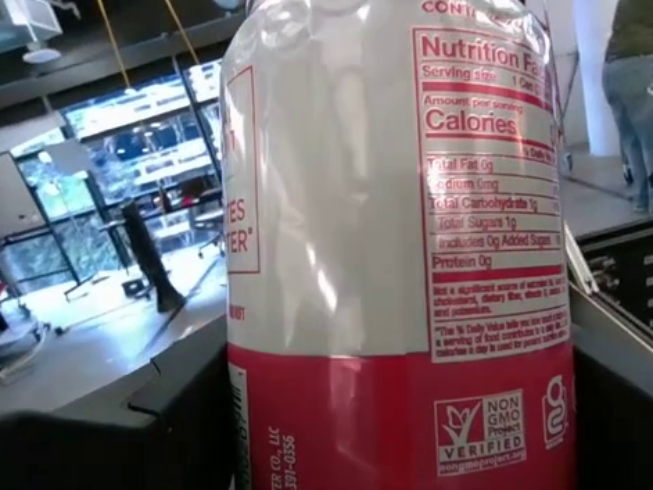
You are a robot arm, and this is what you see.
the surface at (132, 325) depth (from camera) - 405 centimeters
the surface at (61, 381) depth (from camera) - 330 centimeters
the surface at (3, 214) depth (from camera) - 438 centimeters
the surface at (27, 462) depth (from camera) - 4 centimeters
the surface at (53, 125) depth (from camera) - 448 centimeters
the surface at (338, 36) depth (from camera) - 7 centimeters
